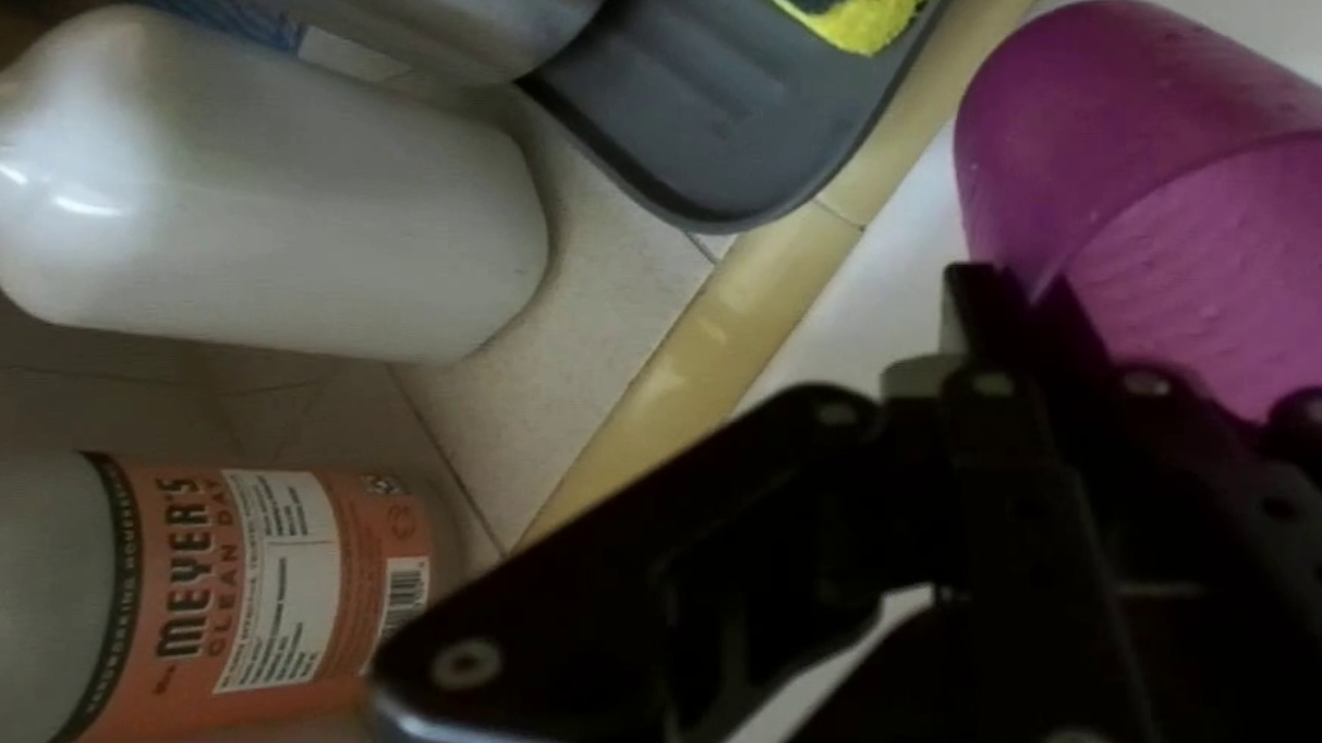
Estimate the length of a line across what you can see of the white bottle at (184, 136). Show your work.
Actual size ≈ 7.5 cm
Endpoints: (163, 336), (196, 27)
Size in the image = sqrt((196 - 163)^2 + (336 - 27)^2) = 311 px
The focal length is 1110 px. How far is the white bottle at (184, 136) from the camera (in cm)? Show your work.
Distance from the camera = focal length * actual size / size in the image = 1110 * 7.5 / 311 = 26.8 cm
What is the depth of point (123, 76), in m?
0.245
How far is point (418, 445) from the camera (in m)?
0.354
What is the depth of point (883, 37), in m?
0.224
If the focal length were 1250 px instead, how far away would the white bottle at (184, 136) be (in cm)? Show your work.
Distance from the camera = focal length * actual size / size in the image = 1250 * 7.5 / 311 = 30.1 cm
